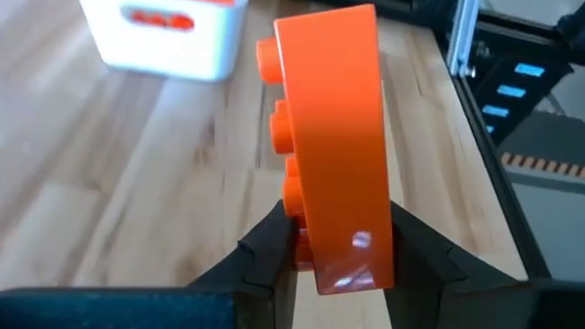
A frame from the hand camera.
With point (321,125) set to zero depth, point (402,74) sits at 35 centimetres.
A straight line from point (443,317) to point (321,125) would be 4 centimetres long.
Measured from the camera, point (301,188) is 8 centimetres away.
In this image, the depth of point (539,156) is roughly 168 centimetres.
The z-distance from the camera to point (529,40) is 52 centimetres.
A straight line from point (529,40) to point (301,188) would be 59 centimetres long.
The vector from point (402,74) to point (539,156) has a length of 165 centimetres.
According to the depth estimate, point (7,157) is 26 centimetres from the camera.
